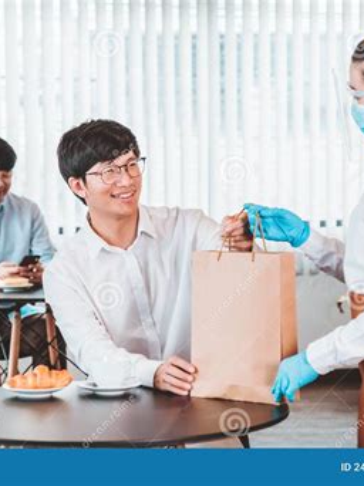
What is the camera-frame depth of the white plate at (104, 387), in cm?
283.1
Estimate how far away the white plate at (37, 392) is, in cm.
280.6
